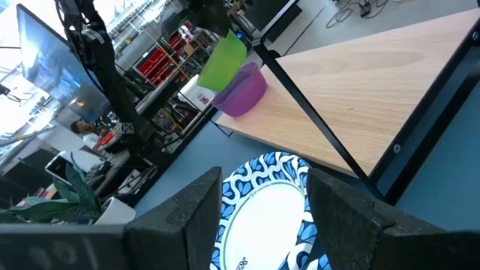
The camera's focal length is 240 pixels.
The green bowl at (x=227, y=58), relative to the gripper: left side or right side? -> left
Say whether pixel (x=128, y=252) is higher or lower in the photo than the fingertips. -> lower
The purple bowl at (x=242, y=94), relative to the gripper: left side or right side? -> left
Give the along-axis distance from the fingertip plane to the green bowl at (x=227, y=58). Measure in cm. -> 37.0 centimeters
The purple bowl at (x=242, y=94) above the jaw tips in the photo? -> yes
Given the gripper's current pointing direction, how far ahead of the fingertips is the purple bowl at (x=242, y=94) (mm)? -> 358 millimeters
